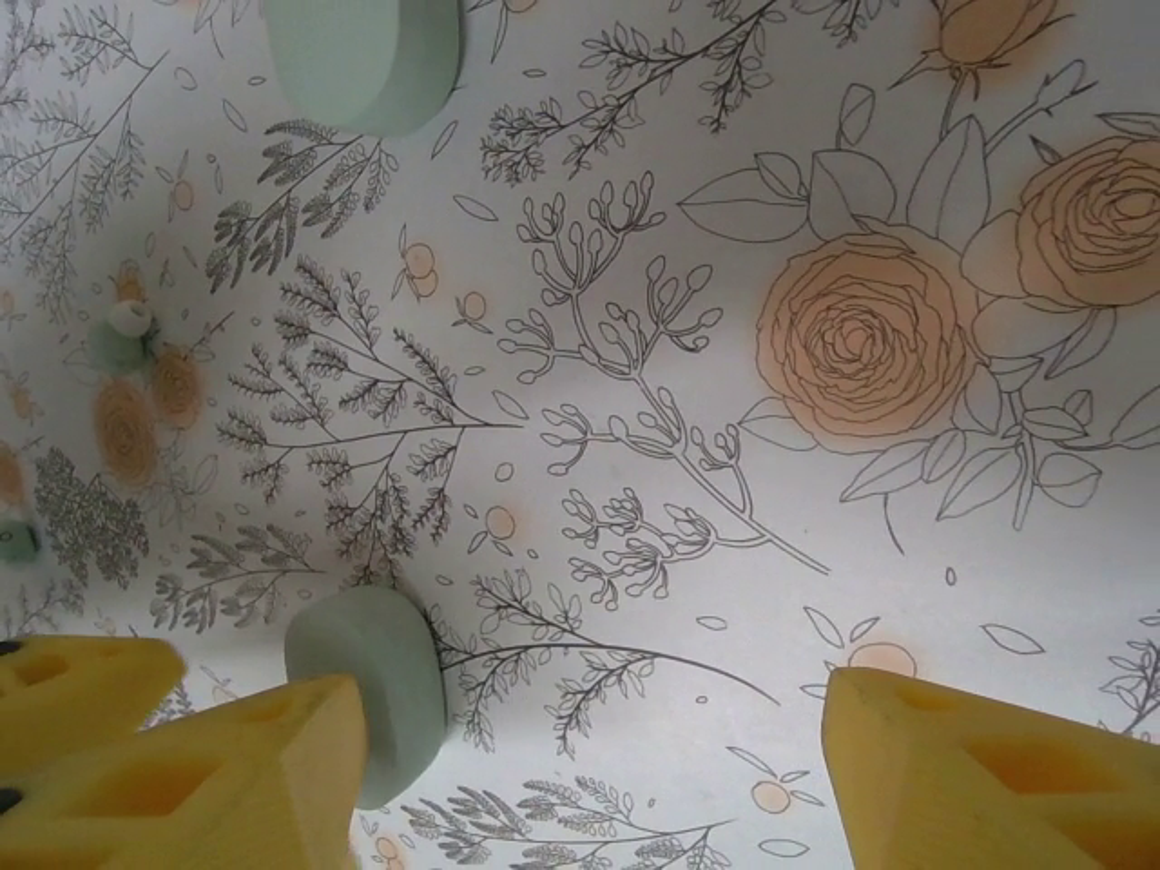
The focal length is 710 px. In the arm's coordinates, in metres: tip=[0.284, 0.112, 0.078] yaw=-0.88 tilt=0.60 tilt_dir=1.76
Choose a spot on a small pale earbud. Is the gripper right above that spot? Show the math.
Small pale earbud: pixel (124, 323)
Where the gripper would land: (751, 556)
Error right in the picture ≈ -0.211 m
Error up in the picture ≈ 0.050 m
Picture right, in the arm's axes = (cos(yaw), sin(yaw)) = (cos(-0.88), sin(-0.88)) = (0.637, -0.771)
Picture up, in the arm's axes = (-sin(yaw), cos(yaw)) = (0.771, 0.637)
Move = error right × picture right + error up × picture up = -0.211 × (0.637, -0.771) + 0.050 × (0.771, 0.637) = (-0.096, 0.195) m
Goal = tip + move = (0.284, 0.112) + (-0.096, 0.195) = (0.188, 0.307) m
Length of the move = √((-0.096)² + 0.195²) = 0.217 m
Lined up (within 0.02 m)? 0.217 ≥ 0.02, so no
